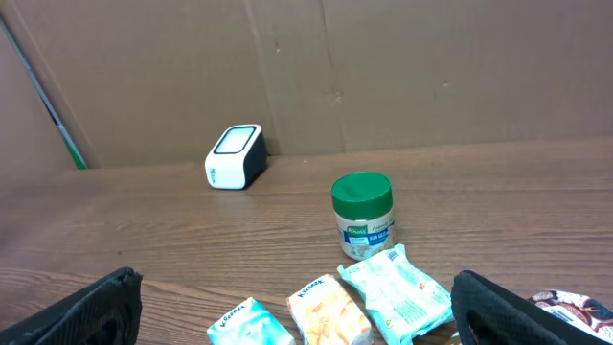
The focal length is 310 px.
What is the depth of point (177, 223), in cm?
51.6
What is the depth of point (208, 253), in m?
0.425
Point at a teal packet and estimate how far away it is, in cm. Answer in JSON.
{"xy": [396, 293], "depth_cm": 27.2}
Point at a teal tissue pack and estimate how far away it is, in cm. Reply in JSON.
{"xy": [252, 329], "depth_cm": 26.6}
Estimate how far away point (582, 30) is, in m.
0.441
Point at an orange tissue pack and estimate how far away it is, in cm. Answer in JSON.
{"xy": [329, 311], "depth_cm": 27.0}
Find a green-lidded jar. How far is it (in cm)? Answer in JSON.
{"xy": [364, 215], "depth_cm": 31.9}
